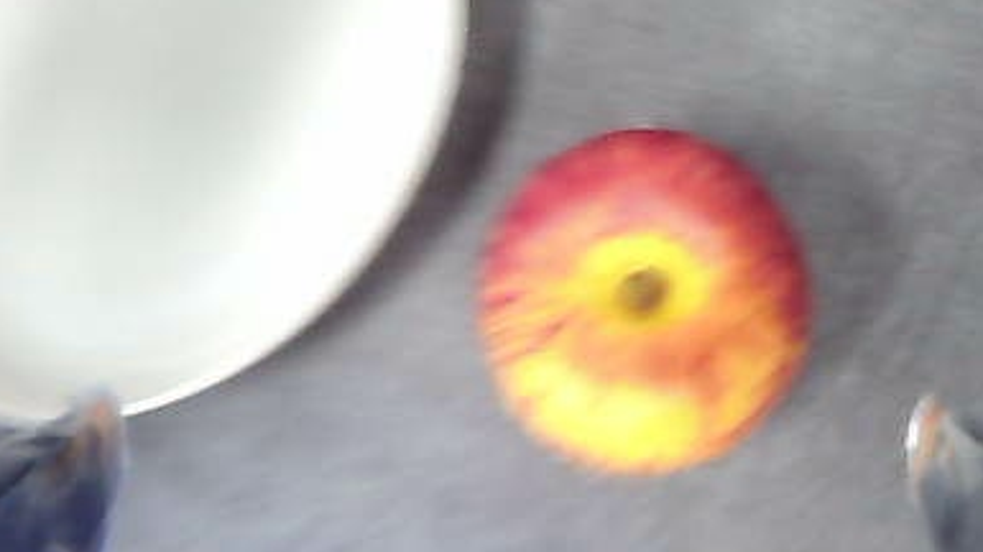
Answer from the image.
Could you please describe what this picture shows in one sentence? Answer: A slightly blurry close-up shows a red and yellow apple on a grey surface beside a white, rounded dish, with the tips of a gripper visible at the lower left and lower right.
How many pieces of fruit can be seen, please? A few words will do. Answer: Just one
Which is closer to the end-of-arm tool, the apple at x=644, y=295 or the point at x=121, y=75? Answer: apple
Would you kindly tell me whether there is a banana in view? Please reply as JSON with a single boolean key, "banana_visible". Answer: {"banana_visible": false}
